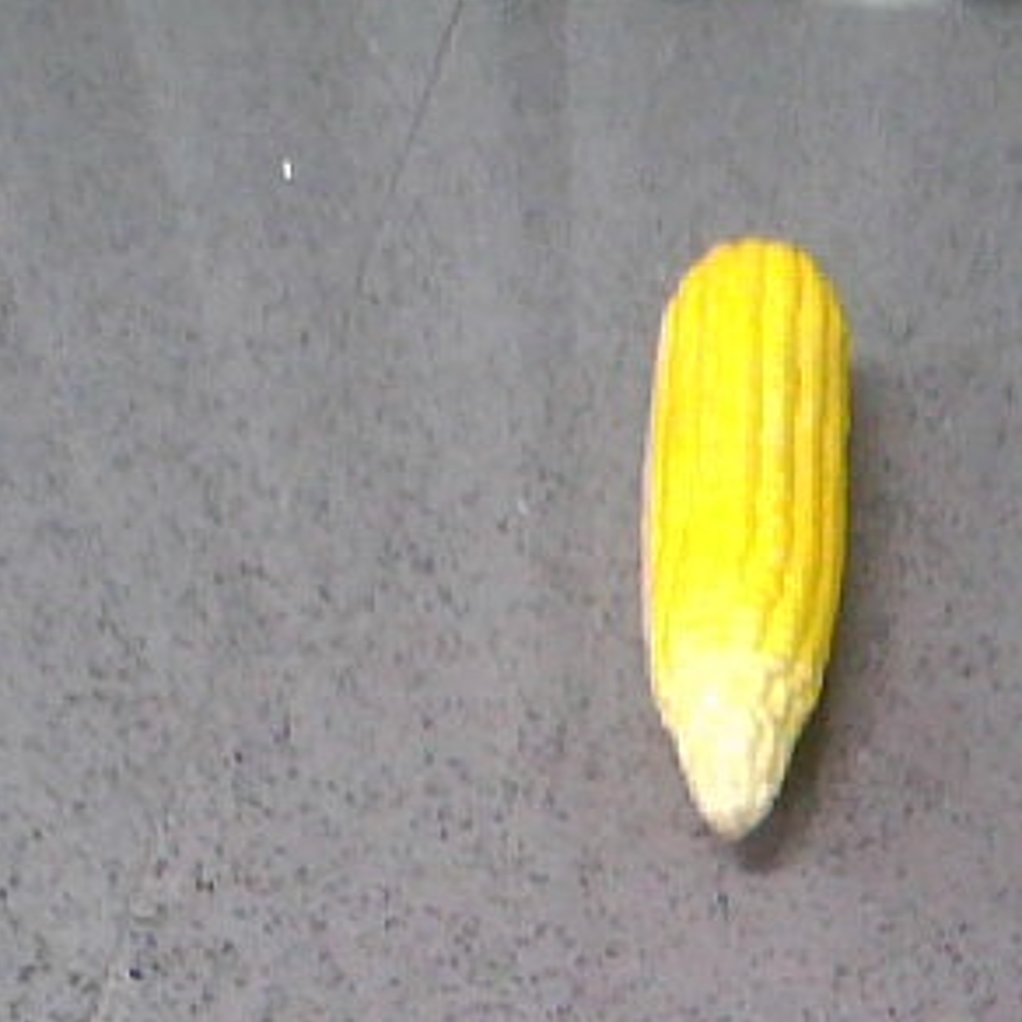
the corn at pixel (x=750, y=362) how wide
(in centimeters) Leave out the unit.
4.5
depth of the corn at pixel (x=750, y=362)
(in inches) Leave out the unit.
16.3
